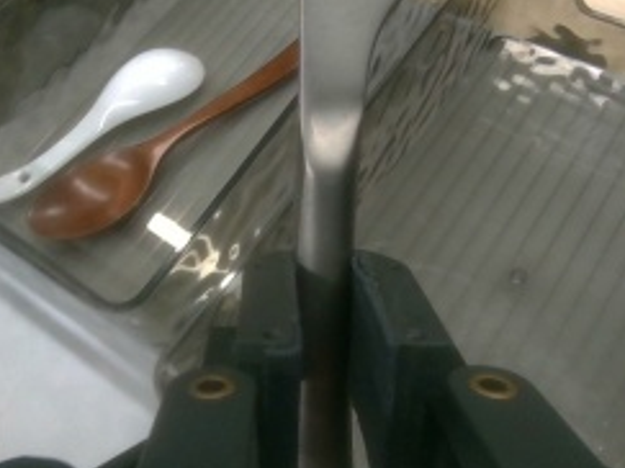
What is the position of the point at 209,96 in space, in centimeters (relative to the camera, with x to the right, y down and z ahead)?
(-5.8, -7.7, 31.4)

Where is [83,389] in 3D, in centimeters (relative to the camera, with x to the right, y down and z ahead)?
(-10.3, 7.0, 24.1)

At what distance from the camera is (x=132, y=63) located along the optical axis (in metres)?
0.302

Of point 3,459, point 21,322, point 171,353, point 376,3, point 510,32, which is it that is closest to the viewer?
point 376,3

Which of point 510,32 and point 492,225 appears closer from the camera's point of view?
point 492,225

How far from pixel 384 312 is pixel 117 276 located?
213mm

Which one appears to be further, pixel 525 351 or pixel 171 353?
pixel 525 351

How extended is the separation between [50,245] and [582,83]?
0.285m

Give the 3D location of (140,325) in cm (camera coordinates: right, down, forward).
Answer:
(-6.3, 3.3, 19.8)

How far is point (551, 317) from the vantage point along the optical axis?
9.66 inches

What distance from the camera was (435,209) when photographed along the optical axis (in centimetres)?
27.1

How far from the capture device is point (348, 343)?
9.2cm

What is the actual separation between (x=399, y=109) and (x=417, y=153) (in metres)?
0.050

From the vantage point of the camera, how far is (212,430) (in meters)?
0.059

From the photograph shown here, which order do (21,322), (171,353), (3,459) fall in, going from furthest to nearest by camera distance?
(21,322)
(3,459)
(171,353)

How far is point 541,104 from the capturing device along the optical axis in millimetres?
296

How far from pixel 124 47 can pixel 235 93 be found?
9.0cm

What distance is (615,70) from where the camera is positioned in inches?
11.72

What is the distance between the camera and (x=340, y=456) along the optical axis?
3.53 inches

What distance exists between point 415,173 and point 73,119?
0.192 m

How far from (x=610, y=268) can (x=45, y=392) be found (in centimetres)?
25.8

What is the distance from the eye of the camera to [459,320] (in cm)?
24.6
